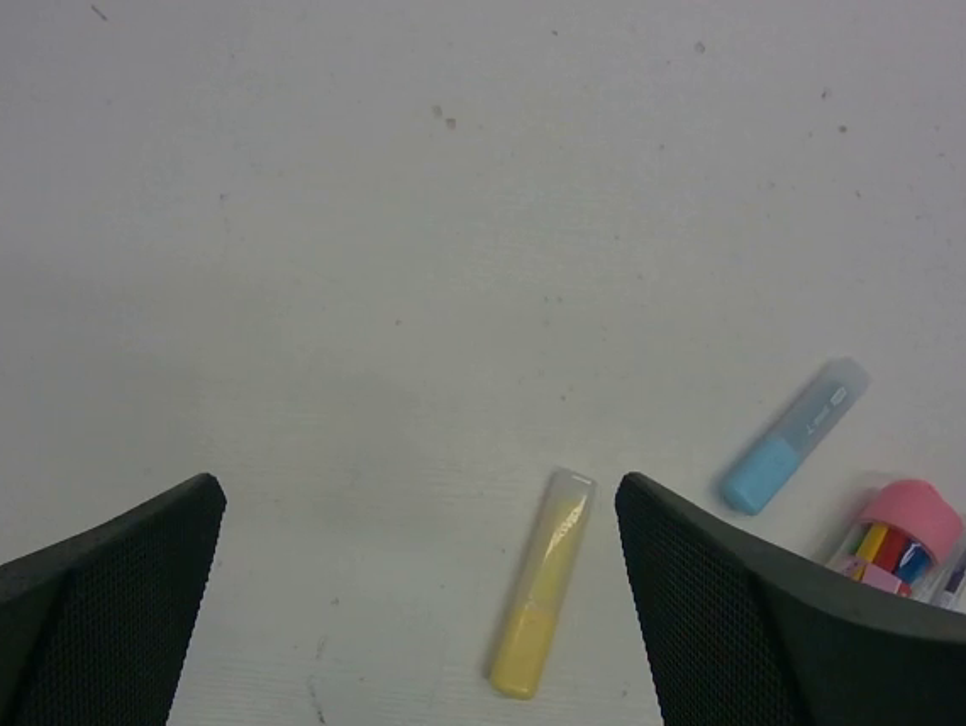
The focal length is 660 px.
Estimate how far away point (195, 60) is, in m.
0.390
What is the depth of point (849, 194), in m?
0.420
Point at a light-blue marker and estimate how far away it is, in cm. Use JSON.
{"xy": [755, 479], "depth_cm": 35.5}
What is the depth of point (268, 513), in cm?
34.1
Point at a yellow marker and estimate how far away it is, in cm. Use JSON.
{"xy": [566, 504], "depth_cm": 35.4}
